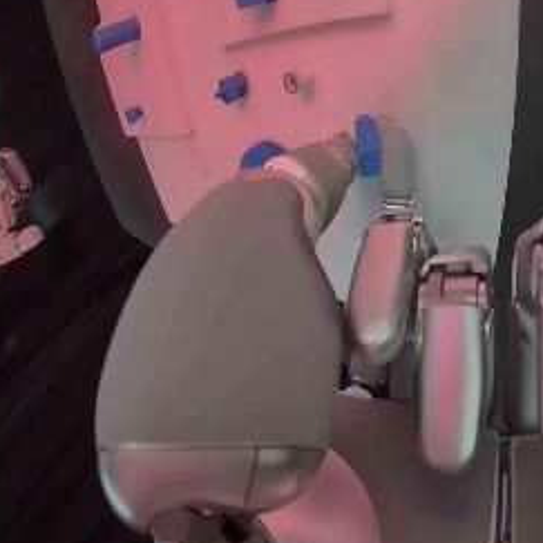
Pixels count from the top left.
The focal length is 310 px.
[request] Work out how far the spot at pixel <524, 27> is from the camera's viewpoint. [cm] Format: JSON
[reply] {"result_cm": 7.3}
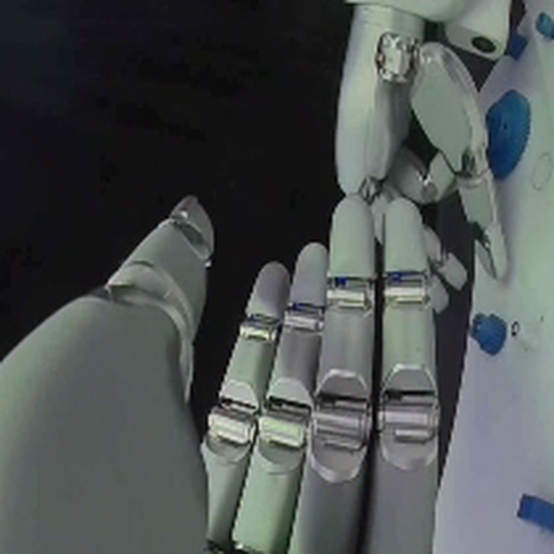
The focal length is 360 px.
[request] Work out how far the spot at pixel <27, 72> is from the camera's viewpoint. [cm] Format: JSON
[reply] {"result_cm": 71.1}
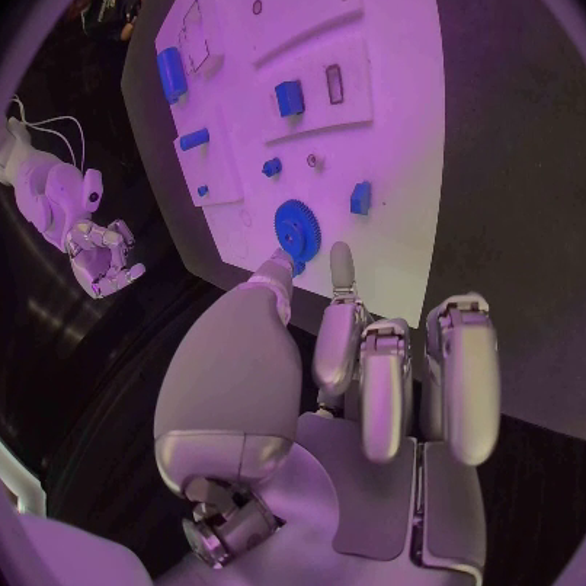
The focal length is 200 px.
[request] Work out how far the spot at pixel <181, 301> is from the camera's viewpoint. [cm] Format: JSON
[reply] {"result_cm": 113.9}
